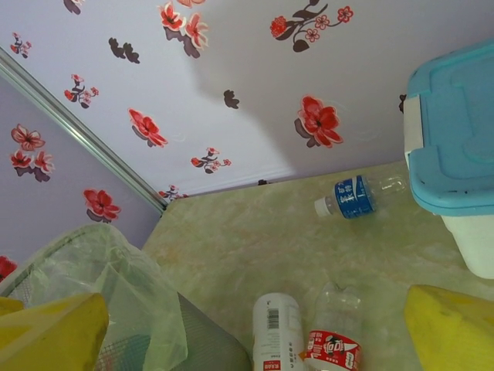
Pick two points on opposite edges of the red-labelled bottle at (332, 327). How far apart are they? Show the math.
Physical span ≈ 5.7 cm
Endpoints: (312, 325), (360, 330)
Span in the image = √((360 − 312)² + (330 − 325)²) = 48 px
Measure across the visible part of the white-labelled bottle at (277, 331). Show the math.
Physical span ≈ 6.4 cm
Endpoints: (253, 331), (302, 331)
Span in the image = 302 − 253 = 49 px
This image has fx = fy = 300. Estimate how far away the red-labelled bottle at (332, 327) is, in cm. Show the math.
Distance = focal length × physical span ÷ span in the image = 300 × 5.7 ÷ 48 = 35.6 cm
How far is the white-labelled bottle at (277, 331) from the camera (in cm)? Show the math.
Distance = focal length × physical span ÷ span in the image = 300 × 6.4 ÷ 49 = 39.2 cm
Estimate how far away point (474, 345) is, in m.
0.066
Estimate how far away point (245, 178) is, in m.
0.759
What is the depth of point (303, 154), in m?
0.635
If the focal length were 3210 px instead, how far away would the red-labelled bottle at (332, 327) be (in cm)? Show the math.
Distance = focal length × physical span ÷ span in the image = 3210 × 5.7 ÷ 48 = 381.2 cm
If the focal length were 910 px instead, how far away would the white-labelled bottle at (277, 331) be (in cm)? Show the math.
Distance = focal length × physical span ÷ span in the image = 910 × 6.4 ÷ 49 = 118.9 cm
